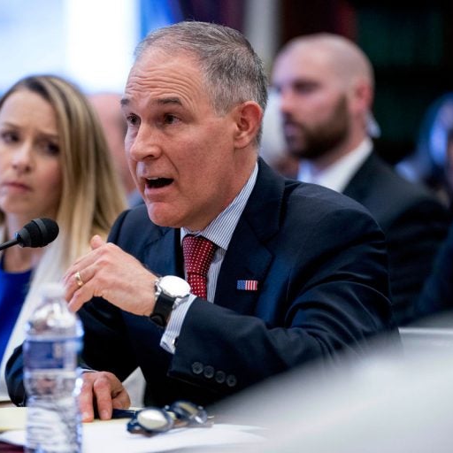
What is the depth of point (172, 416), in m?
3.221
